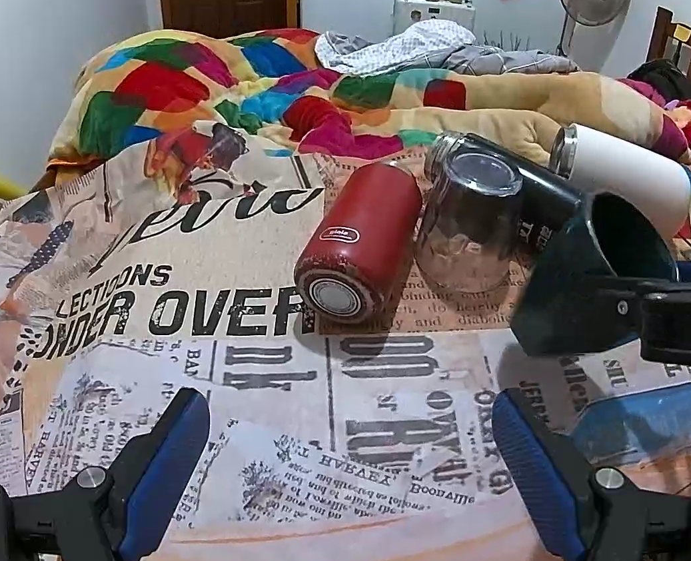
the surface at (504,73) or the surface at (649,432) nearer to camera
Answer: the surface at (649,432)
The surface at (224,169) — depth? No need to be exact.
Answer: 49 centimetres
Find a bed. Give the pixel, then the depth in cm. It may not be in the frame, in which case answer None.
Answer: (284,456), 21 centimetres
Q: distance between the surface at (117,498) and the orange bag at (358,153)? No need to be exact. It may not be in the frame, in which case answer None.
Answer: None
